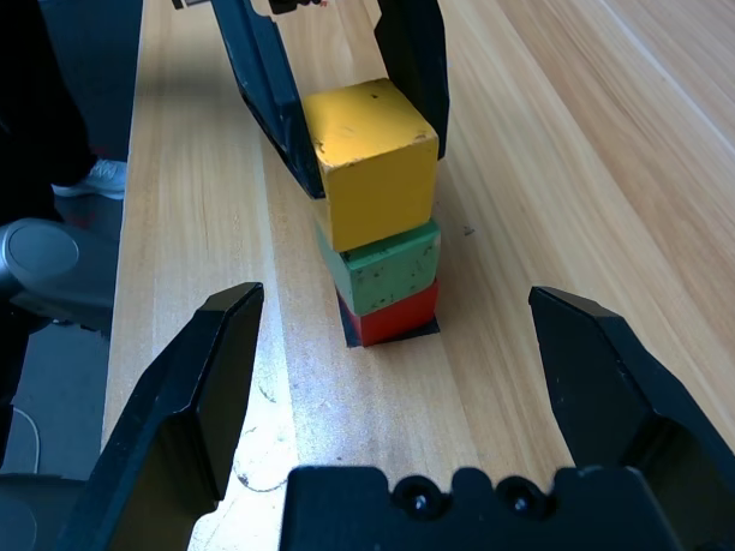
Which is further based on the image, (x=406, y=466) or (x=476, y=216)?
(x=476, y=216)

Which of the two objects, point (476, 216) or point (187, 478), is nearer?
point (187, 478)

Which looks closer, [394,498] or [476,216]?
[394,498]

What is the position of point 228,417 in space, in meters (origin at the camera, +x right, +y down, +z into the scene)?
(-0.029, 0.029, 0.097)

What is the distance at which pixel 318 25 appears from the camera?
1.331 ft

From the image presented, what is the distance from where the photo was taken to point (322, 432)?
22.3cm

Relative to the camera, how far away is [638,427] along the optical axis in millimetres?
83

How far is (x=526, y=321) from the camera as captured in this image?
0.25 m

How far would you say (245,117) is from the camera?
0.35 m

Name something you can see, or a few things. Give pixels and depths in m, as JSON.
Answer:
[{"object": "green block", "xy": [381, 271], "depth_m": 0.192}, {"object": "yellow block", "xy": [371, 159], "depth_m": 0.155}, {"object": "red block", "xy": [398, 323], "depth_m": 0.236}]

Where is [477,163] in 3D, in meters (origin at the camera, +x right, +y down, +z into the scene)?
(0.073, -0.074, 0.315)

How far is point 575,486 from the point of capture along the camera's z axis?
0.06 m

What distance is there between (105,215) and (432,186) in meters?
1.36

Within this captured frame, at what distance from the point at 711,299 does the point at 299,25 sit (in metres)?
0.36

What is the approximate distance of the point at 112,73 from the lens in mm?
1598

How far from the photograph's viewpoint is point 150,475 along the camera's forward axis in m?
0.07

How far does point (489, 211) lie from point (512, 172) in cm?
3.8

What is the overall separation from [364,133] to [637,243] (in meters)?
0.19
